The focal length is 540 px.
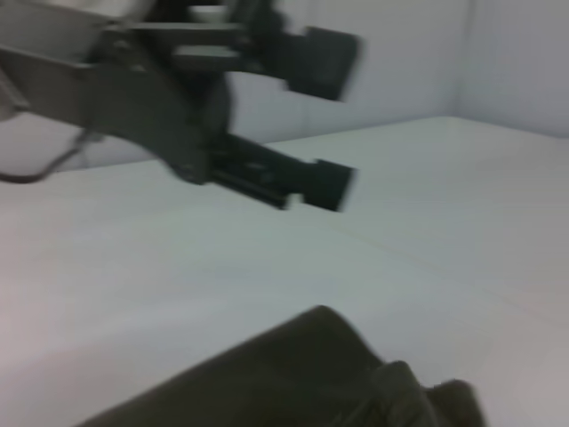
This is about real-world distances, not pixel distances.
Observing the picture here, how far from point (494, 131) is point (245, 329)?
2.624 feet

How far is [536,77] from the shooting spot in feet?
3.230

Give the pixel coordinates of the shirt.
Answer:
[293,374]

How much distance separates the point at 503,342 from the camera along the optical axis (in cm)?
37.5

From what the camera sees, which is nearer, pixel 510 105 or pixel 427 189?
pixel 427 189

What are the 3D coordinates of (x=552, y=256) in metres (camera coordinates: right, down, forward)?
(0.246, 0.038, 0.510)

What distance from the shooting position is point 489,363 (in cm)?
35.2

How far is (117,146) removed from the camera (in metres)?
0.771

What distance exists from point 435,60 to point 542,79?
204 mm

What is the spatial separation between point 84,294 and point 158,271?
0.203ft

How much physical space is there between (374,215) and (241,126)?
1.180 ft

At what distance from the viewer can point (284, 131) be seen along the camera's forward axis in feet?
3.053

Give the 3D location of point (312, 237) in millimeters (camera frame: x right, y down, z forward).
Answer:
(23, 21, 538)

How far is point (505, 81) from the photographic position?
103.7 cm

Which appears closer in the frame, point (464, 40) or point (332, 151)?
point (332, 151)

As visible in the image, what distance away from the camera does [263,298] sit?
42.1cm

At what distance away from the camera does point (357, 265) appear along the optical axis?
480mm

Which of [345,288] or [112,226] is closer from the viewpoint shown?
[345,288]
